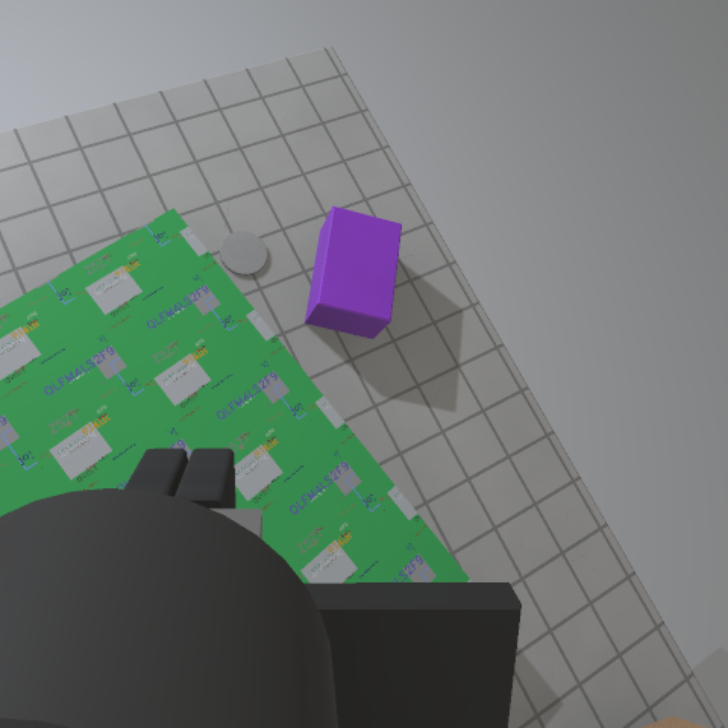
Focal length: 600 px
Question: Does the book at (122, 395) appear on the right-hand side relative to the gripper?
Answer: No

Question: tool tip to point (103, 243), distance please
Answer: Roughly 18.6 centimetres

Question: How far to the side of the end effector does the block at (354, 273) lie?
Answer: 5.4 centimetres right

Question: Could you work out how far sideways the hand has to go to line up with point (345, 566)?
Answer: 4.7 centimetres right

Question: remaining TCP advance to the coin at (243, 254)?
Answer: Roughly 17.7 centimetres

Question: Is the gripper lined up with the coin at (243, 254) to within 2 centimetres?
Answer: No

